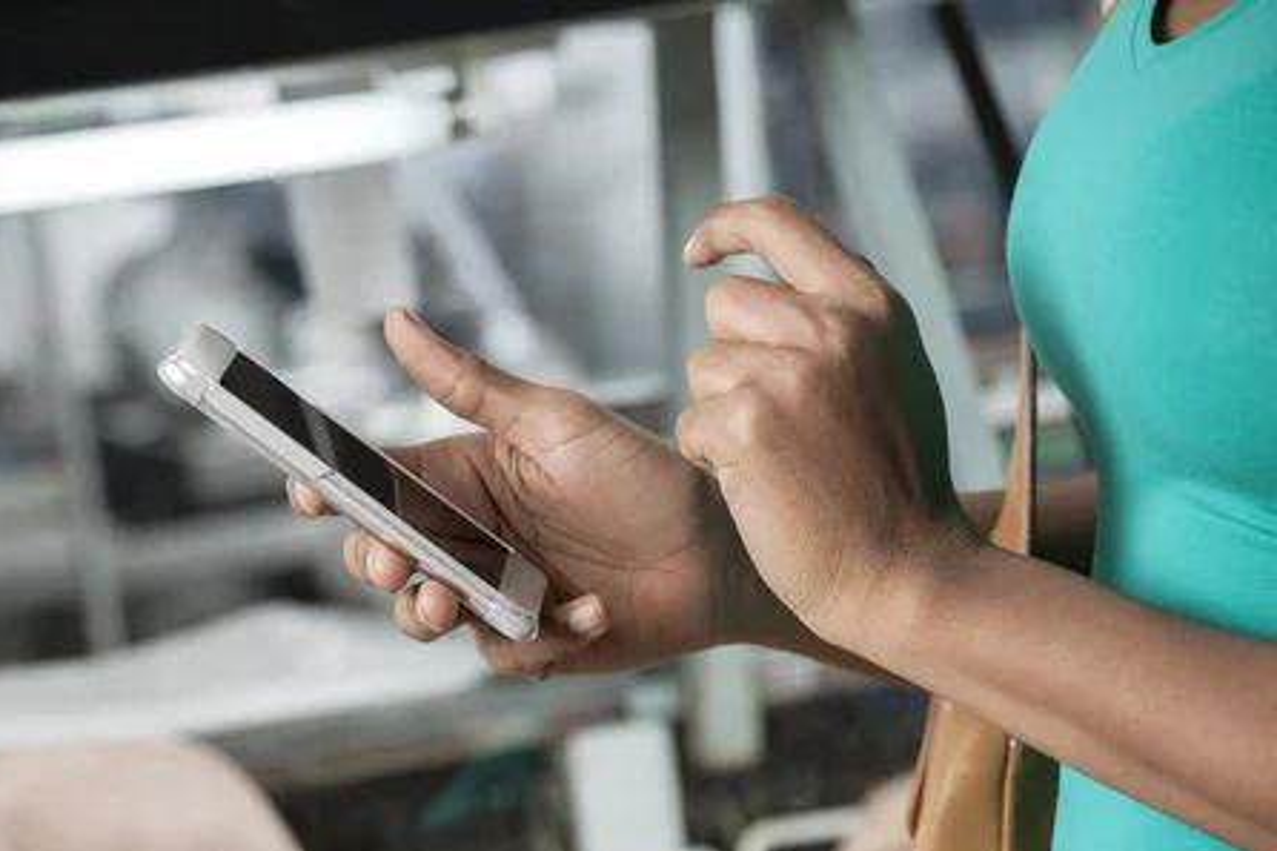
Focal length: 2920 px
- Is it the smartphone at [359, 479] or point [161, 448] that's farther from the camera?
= point [161, 448]
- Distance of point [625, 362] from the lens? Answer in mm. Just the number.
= 1224
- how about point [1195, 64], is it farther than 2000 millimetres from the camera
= No
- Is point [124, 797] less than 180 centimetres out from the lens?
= Yes
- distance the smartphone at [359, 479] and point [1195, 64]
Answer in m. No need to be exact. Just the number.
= 0.23
